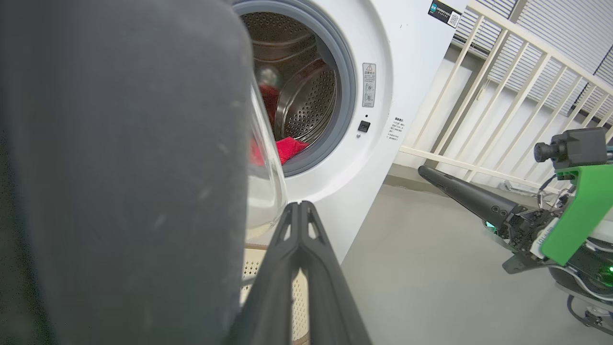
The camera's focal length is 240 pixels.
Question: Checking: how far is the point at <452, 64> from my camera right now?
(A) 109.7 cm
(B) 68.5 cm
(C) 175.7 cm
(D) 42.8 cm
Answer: (A)

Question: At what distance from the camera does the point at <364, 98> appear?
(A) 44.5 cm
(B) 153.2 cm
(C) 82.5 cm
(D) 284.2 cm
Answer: (A)

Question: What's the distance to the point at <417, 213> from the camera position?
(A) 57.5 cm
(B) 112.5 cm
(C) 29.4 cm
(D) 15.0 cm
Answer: (B)

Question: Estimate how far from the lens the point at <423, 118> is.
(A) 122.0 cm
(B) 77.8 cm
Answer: (A)

